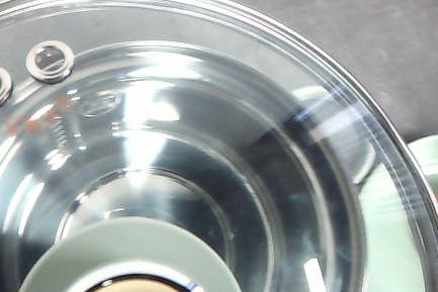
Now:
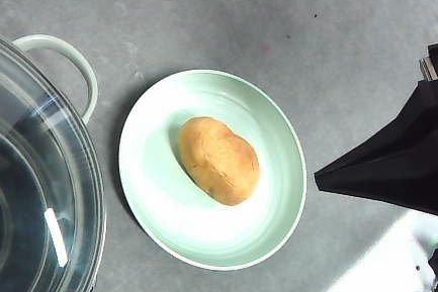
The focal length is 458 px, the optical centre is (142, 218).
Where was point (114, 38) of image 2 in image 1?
[368, 87]
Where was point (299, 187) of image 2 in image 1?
out of view
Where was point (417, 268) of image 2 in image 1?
out of view
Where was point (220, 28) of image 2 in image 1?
out of view
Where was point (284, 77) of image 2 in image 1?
out of view
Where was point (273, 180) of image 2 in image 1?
out of view
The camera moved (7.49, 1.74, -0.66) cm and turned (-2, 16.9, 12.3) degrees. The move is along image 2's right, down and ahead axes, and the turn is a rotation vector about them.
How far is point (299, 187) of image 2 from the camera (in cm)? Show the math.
Same point in image 1: out of view, so can't triangulate
Depth by eye ≈ 49.1 cm
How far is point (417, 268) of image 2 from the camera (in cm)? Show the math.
Same point in image 1: out of view, so can't triangulate
Depth by eye ≈ 54.3 cm
